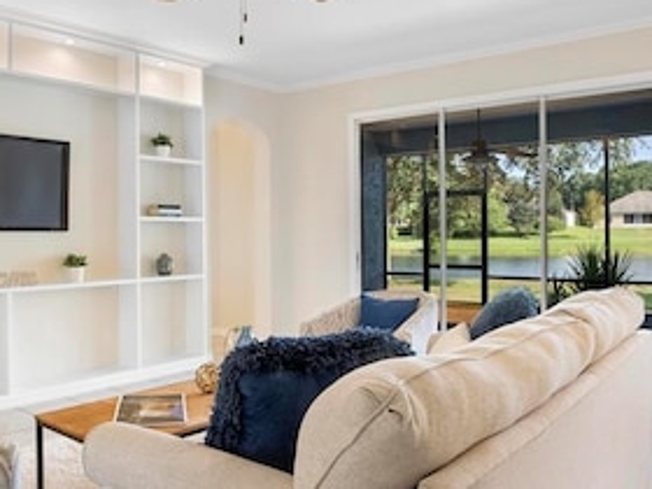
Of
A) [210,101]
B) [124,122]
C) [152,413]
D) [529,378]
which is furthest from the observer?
[210,101]

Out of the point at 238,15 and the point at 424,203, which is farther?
the point at 424,203

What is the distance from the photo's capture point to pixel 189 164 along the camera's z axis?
5465mm

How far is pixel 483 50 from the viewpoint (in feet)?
18.3

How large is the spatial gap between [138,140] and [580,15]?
11.0ft

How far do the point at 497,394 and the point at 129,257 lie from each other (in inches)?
160

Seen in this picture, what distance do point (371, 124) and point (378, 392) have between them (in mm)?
5334

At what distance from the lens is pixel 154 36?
15.5 ft

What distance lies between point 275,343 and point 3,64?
3633 mm

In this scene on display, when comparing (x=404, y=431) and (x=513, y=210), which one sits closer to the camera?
(x=404, y=431)

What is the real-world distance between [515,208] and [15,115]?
158 inches

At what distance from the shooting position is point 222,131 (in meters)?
7.63

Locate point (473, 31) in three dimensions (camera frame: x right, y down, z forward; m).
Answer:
(1.07, -1.63, 5.10)

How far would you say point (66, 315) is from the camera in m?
4.77

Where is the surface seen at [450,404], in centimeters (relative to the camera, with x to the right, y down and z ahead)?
(22, 30, 130)

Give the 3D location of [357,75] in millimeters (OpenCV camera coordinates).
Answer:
(251, -1631, 6244)

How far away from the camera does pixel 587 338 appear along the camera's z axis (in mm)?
2109

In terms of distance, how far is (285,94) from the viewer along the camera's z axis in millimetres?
6724

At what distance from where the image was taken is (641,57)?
5061mm

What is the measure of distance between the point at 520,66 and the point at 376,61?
1.20 m

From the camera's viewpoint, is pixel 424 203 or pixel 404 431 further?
pixel 424 203

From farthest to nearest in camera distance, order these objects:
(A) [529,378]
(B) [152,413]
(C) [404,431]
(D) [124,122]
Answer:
(D) [124,122], (B) [152,413], (A) [529,378], (C) [404,431]

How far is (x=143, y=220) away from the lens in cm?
509
